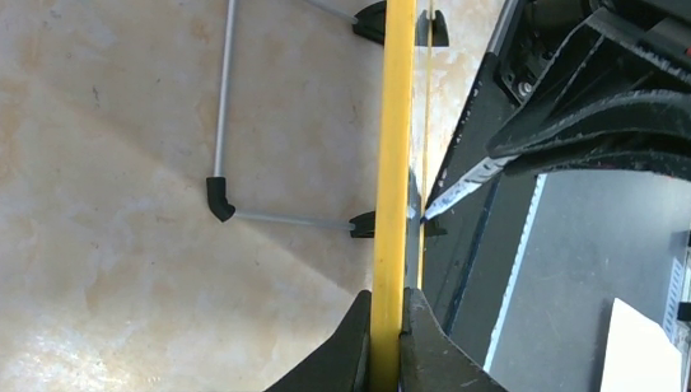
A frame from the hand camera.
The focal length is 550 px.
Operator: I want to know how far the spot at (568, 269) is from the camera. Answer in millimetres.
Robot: 561 mm
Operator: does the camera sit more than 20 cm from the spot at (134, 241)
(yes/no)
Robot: yes
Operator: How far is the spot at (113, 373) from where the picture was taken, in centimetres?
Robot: 27.4 cm
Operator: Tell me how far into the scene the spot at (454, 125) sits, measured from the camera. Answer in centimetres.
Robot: 46.8 cm
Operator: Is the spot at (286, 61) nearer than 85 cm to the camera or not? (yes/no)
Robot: yes
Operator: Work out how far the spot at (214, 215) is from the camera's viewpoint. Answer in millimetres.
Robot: 318 mm
